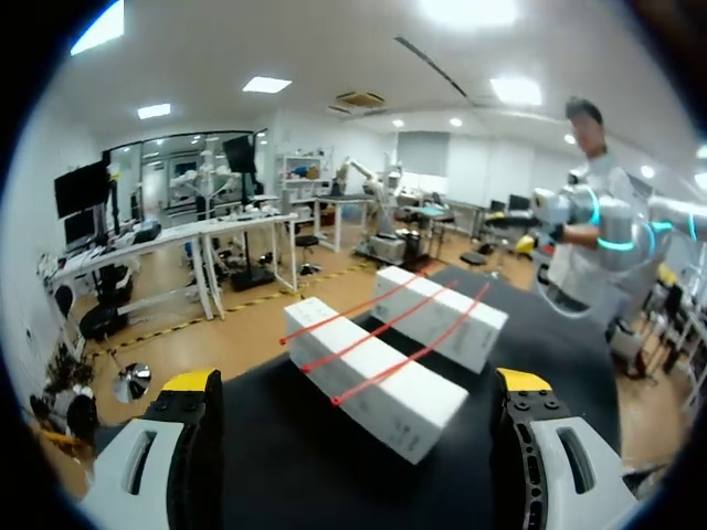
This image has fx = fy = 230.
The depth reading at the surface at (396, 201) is 10.1 ft.
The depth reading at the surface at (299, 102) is 11.1 ft.
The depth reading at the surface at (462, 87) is 7.3 ft.
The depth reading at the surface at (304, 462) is 0.7 ft.
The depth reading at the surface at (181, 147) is 11.6 ft.
